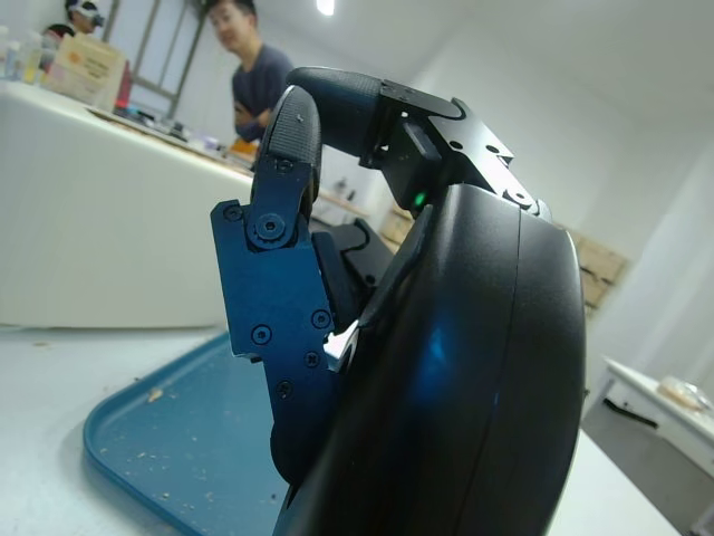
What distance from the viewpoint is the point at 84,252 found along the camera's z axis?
0.261m

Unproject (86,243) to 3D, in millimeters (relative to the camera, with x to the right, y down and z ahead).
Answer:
(-203, -16, 260)

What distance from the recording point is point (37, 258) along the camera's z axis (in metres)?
0.242

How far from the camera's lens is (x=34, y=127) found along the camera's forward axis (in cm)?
20.8

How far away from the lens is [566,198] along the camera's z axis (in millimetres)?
3366

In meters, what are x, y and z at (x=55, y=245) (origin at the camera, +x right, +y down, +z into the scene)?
(-0.216, -0.014, 0.246)

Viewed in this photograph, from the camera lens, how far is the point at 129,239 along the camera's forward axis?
0.917ft

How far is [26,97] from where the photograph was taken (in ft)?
0.658

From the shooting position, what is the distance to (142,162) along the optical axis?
260mm

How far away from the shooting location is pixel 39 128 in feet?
0.689

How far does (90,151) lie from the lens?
234 mm
